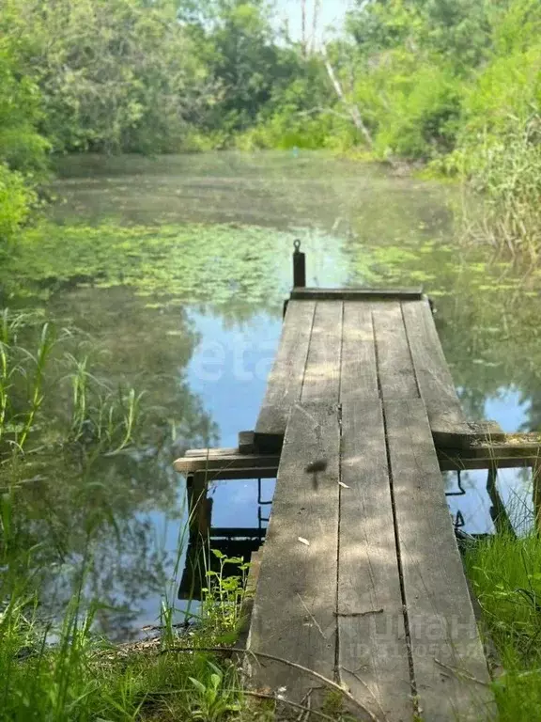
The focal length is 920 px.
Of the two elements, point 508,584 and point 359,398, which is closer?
point 508,584

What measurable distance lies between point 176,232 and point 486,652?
24.6 ft

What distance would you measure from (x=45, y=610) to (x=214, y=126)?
19.3 meters

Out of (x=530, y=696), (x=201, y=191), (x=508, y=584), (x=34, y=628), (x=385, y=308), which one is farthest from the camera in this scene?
(x=201, y=191)

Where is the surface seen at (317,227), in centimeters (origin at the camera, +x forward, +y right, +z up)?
(924, 48, 135)

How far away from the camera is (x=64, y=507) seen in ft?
10.6

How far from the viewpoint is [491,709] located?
1339 mm

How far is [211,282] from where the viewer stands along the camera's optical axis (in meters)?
6.69

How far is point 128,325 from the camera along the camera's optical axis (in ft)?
18.2

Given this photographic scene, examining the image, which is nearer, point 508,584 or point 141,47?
point 508,584

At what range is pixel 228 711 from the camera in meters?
1.46

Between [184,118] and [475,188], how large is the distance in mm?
11034

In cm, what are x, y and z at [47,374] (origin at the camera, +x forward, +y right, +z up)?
(461, -112, -7)

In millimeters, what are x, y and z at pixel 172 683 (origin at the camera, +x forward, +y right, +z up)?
(1607, -172, -566)

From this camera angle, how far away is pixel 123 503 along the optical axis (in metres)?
3.33

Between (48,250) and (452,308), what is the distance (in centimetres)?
364

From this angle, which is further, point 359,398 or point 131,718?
point 359,398

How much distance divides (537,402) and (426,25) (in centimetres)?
1494

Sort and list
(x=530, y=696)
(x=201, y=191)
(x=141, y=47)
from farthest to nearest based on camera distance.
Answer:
(x=141, y=47), (x=201, y=191), (x=530, y=696)

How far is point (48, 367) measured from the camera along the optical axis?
4715mm

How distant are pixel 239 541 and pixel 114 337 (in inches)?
98.5

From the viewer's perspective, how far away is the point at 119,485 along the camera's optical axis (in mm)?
3467

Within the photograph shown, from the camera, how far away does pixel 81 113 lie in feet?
46.4
